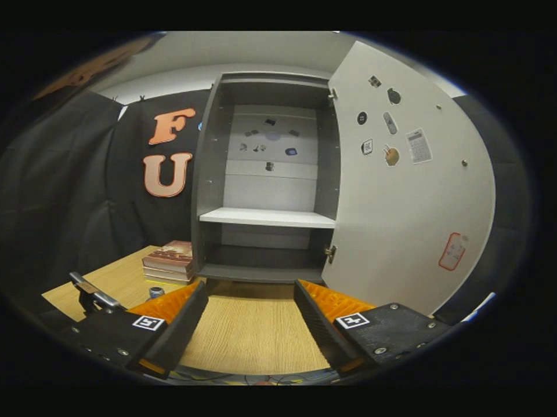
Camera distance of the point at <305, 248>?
I'd say 86.3 centimetres.
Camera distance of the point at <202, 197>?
I'd say 50.4 centimetres.
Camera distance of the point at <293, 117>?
I'd say 77.9 centimetres.
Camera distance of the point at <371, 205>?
I'd say 33.9 centimetres.
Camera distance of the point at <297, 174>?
I'd say 79.0 centimetres.
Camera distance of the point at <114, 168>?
I'd say 76.7 centimetres.
